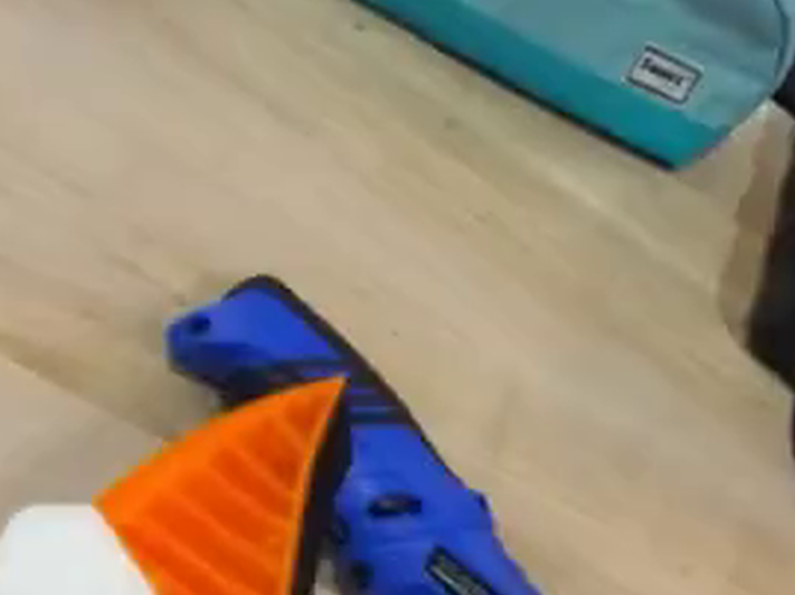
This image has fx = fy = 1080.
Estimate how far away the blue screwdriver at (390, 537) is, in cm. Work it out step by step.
Physical size: about 4.8 cm
Edges: (340, 575), (463, 484)
Size in the image = sqrt((463 - 340)^2 + (575 - 484)^2) = 153 px
Distance = focal length * physical size / size in the image = 1080 * 4.8 / 153 = 33.9 cm
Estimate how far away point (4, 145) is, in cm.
35.4
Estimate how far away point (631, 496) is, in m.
0.442
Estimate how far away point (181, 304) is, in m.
0.369
